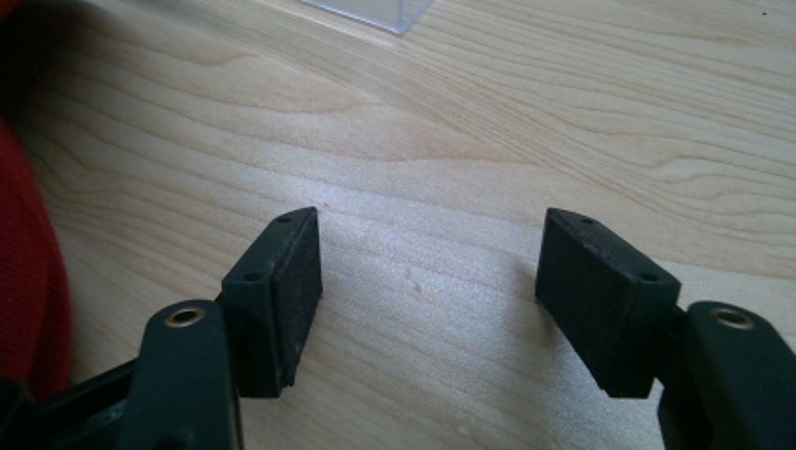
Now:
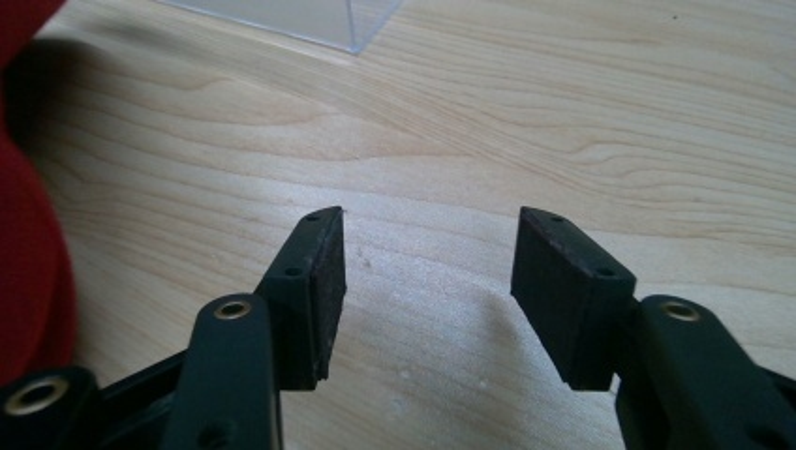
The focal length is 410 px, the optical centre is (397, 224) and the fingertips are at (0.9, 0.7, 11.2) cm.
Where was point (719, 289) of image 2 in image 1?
out of view
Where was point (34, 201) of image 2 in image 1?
[21, 202]
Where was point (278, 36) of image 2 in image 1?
[311, 9]
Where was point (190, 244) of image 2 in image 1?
[207, 251]
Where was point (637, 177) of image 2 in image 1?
[729, 201]
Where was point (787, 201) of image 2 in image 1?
out of view
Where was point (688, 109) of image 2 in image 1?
[784, 123]
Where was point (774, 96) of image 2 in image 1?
out of view
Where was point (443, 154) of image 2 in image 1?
[504, 160]
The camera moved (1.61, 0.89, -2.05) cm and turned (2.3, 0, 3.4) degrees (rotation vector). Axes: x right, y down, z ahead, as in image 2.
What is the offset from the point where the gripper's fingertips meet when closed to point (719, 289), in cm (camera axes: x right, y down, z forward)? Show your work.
Match in image 1: out of view, so can't triangulate
Depth ≈ 12.5 cm
Right of the camera ≈ 10.0 cm
Down from the camera ≈ 2.0 cm
Offset = (right, down, depth) - fingertips = (10.0, 2.0, 12.5) - (0.9, 0.7, 11.2) = (9.1, 1.3, 1.3) cm
Is that point where the fingertips would close? no
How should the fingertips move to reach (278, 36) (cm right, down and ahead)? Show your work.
Match in image 1: (311, 9)
Lens distortion: small
Without the rotation = (311, 9) rotated by (-2.3, 0, -3.4) degrees = (301, 35)
Parallax in x = 301 - 278 = 23 px
Pixels from centre = 301 - 397 = -96 px
Depth = (focal length × move right - pixels from centre × move ahead) / parallax = (410 × 1.61 - (-96) × (-2.05)) / 23 = (660.1 - 196.8) / 23 = 463.3 / 23 = 20.1 cm
Right of the camera = (x - centre x) × depth / focal length = (278 - 397) × 20.1 / 410 = -5.8 cm
Down from the camera = (y - centre y) × depth / focal length = (36 - 224) × 20.1 / 410 = -9.2 cm
Offset = (right, down, depth) - fingertips = (-5.8, -9.2, 20.1) - (0.9, 0.7, 11.2) = (-6.7, -9.9, 8.9) cm
Is that point where the fingertips would close? no
